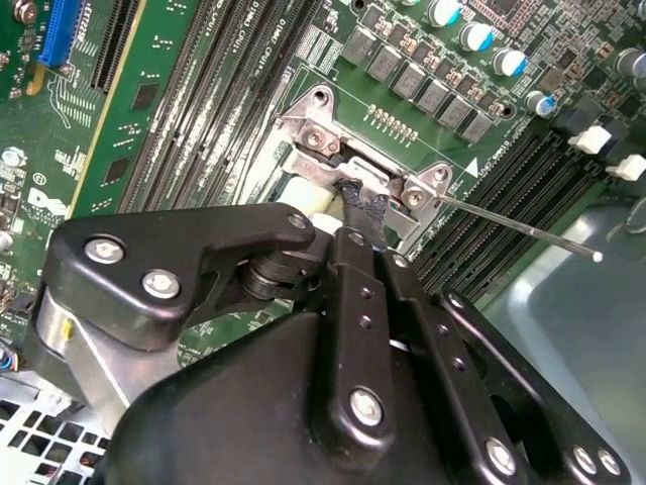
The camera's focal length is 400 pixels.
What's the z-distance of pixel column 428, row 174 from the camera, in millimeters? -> About 158mm
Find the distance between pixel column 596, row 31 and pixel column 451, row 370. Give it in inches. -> About 5.1in
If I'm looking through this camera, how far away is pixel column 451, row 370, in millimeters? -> About 81mm
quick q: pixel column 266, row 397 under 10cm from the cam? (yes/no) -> Yes
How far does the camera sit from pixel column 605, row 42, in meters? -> About 0.135m
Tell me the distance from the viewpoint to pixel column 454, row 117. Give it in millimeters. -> About 142mm
